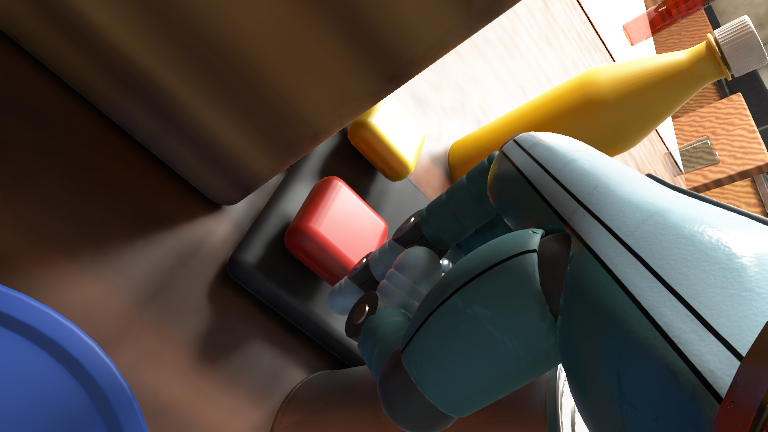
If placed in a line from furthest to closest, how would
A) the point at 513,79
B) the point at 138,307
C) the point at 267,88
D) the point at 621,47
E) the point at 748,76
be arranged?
the point at 748,76 → the point at 621,47 → the point at 513,79 → the point at 138,307 → the point at 267,88

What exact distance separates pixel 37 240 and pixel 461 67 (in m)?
0.381

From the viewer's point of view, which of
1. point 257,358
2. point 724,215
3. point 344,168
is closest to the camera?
point 724,215

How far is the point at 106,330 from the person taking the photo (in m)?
0.163

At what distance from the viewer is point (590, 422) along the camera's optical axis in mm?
67

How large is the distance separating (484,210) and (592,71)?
223mm

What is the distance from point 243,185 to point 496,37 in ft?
1.468

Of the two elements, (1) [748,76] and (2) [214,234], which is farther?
(1) [748,76]

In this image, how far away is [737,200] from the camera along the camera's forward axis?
96.82 inches

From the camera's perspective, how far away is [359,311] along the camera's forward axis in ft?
0.404

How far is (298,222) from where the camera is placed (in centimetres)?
19.2

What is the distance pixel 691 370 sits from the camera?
5.3 cm

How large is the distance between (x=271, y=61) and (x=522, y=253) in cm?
10.3

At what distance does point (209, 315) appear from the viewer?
0.626 ft

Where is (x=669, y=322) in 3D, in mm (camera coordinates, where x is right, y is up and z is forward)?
(36, -13, 57)

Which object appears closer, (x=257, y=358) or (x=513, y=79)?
(x=257, y=358)

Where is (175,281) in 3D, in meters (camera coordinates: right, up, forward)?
(-0.085, -0.027, 0.186)

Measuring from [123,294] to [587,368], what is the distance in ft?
0.540

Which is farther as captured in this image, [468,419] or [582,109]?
[582,109]

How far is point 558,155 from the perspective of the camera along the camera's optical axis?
3.80 inches

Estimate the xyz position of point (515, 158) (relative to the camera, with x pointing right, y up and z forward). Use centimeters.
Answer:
(3.1, 1.4, 10.7)

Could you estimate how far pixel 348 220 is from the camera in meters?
0.204

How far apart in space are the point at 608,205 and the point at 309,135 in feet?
0.360
